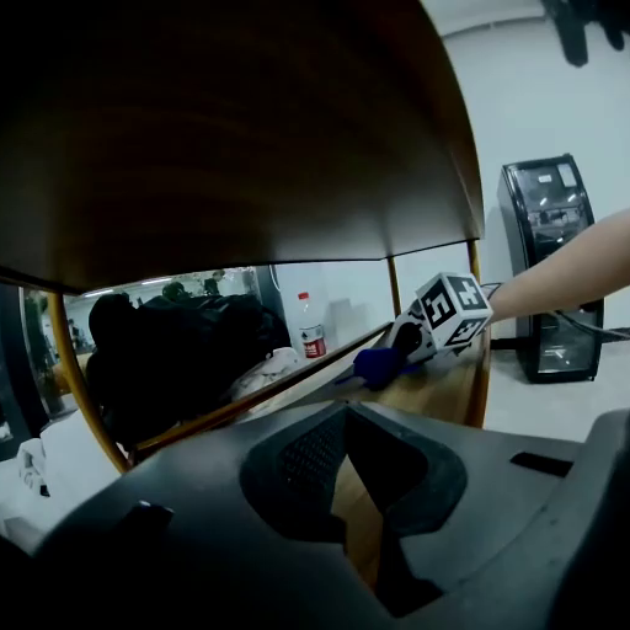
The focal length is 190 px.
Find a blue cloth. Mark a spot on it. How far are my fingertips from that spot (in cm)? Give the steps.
Where the fingertips would meet: at (353, 398), depth ≈ 11.0 cm
Blue cloth: at (377, 366), depth ≈ 29.3 cm
Forward = object depth − fingertip depth = 29.3 − 11.0 = 18.3 cm
Right of the fingertips ≈ 5.1 cm
Down from the fingertips ≈ 3.2 cm
Straight-line distance = √(forward² + right² + down²) = √(18.3² + 5.1² + 3.2²) = 19.3 cm
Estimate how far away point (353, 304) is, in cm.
61.0
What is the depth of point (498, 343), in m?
1.05
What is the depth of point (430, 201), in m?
0.12
